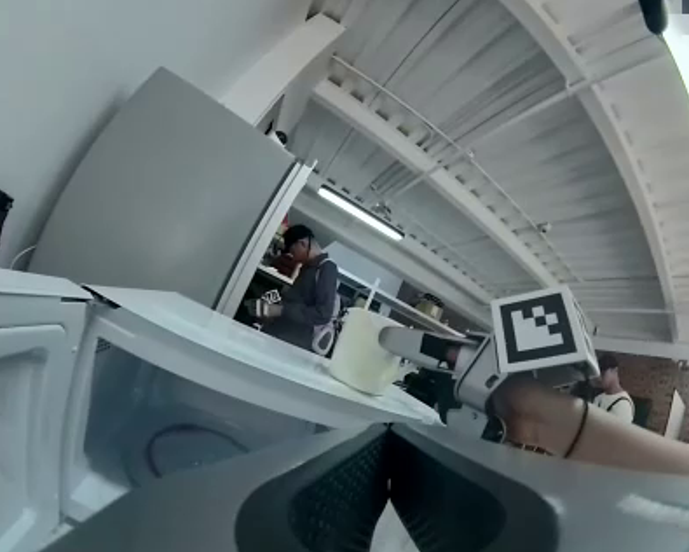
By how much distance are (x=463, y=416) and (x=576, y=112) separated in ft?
6.723

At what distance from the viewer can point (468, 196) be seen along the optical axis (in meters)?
2.334

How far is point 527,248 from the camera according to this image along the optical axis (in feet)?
8.412

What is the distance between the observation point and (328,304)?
4.840ft

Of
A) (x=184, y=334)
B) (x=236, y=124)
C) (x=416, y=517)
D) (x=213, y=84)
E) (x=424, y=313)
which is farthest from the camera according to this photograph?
(x=424, y=313)

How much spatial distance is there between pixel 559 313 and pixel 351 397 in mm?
195

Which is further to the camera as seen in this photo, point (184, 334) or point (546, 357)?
point (184, 334)

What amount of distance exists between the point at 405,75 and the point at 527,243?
2.124 meters

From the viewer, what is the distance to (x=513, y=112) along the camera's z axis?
148.0 cm

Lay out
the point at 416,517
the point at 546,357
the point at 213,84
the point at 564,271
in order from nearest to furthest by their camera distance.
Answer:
the point at 416,517 < the point at 546,357 < the point at 213,84 < the point at 564,271

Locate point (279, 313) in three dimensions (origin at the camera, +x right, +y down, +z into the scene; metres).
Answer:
(-0.355, 0.200, 1.440)

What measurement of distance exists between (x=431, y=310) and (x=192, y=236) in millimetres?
3444

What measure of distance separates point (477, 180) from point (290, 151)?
229.4cm

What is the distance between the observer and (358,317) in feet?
1.032

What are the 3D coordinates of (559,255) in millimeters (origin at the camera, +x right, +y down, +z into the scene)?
(2343, -278, 2326)

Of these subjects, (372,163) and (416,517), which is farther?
(372,163)

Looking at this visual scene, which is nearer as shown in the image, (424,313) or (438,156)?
(438,156)

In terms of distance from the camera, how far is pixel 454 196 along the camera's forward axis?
90.19 inches

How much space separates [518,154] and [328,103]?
62.97 inches

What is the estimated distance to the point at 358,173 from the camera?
3097 mm

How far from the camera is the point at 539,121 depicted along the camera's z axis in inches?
54.46

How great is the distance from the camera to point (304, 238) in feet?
5.401

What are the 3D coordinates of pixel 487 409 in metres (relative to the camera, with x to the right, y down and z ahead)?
(0.103, 0.098, 0.159)
